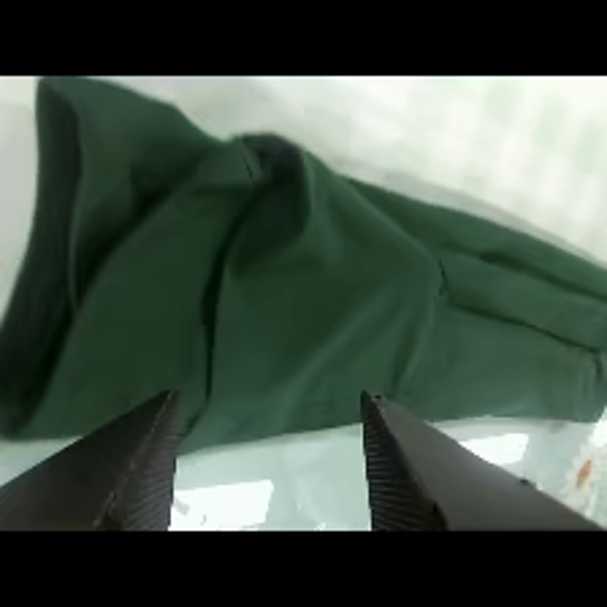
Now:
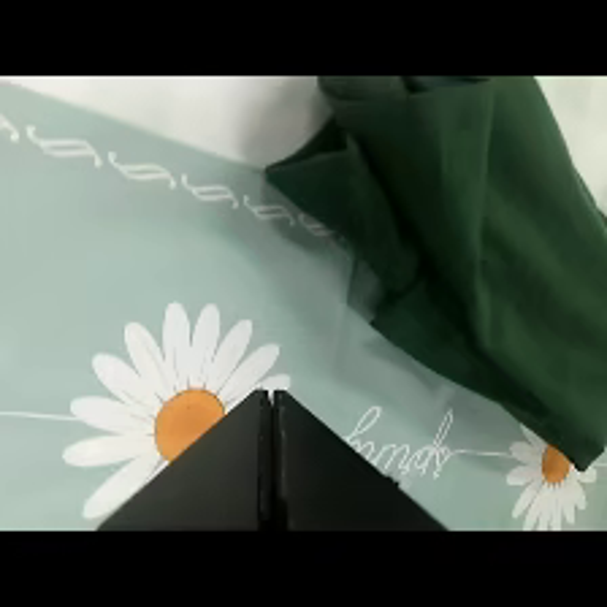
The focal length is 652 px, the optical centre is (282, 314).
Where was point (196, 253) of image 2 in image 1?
[193, 473]
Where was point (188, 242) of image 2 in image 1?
[187, 467]
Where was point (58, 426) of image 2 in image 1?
out of view
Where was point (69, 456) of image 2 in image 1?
out of view
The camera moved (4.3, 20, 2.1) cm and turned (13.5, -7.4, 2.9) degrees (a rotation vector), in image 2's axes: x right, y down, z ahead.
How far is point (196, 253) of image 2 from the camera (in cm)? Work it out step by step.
Same point in image 1: (193, 473)
Lens distortion: small
With the camera's turn undone = (193, 473) rotated by (-13.5, 7.4, -2.9) degrees = (287, 650)
Shift in y = 650 - 253 = 397 px
Pixels from centre = 650 - 314 = 336 px
Depth = (focal length * move down - pixels from centre * move ahead) / shift = (652 * 20 - 336 * 2.1) / 397 = (13040 - 705.6) / 397 = 12334.4 / 397 = 31.1 cm
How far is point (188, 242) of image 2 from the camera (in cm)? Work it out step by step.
Same point in image 1: (187, 467)
Lens distortion: small
With the camera's turn undone = (187, 467) rotated by (-13.5, 7.4, -2.9) degrees = (280, 643)
Shift in y = 643 - 242 = 401 px
Pixels from centre = 643 - 314 = 329 px
Depth = (focal length * move down - pixels from centre * move ahead) / shift = (652 * 20 - 329 * 2.1) / 401 = (13040 - 690.9) / 401 = 12349.1 / 401 = 30.8 cm
